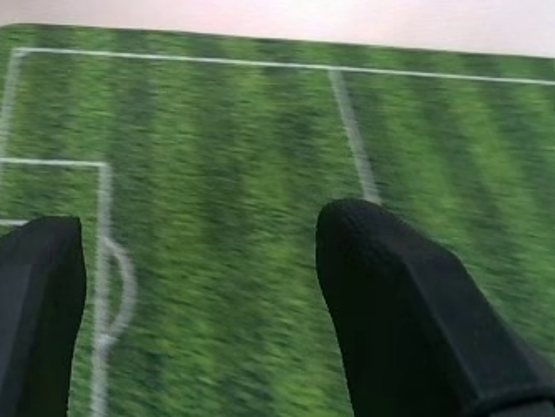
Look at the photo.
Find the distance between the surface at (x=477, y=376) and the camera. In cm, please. 6.4
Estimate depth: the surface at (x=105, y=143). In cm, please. 18.1
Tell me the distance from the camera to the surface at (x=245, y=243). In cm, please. 17.1
